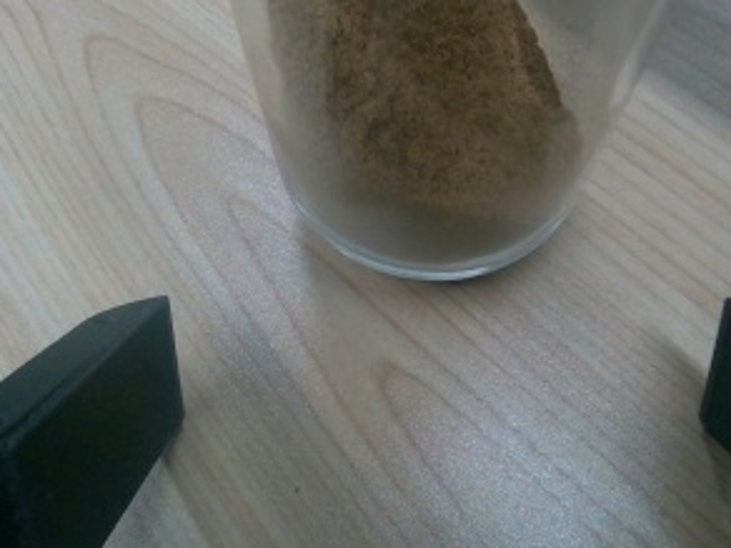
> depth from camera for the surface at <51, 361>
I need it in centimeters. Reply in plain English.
The camera is separated from the surface at <51, 361> by 6.8 centimeters.
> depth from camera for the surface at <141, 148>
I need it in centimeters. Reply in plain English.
The camera is separated from the surface at <141, 148> by 14.1 centimeters.
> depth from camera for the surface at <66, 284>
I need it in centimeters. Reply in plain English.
The camera is separated from the surface at <66, 284> by 12.3 centimeters.
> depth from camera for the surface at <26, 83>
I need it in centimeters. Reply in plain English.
The camera is separated from the surface at <26, 83> by 15.3 centimeters.
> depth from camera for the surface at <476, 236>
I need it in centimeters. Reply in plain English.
The camera is separated from the surface at <476, 236> by 10.2 centimeters.
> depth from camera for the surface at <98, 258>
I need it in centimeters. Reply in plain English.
The camera is separated from the surface at <98, 258> by 12.6 centimeters.
